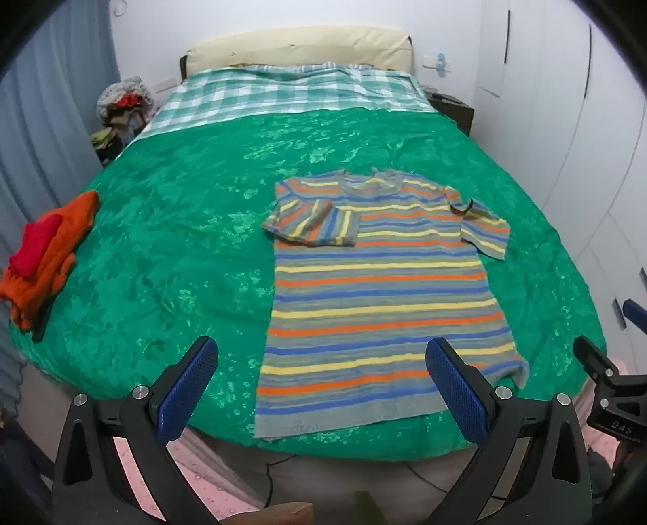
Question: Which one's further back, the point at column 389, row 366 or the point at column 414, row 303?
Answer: point at column 414, row 303

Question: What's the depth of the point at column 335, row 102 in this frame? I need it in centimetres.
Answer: 112.7

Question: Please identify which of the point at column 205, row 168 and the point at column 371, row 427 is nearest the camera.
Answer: point at column 371, row 427

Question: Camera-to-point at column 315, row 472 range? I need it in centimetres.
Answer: 56.1

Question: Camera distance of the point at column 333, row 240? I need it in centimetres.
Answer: 43.8

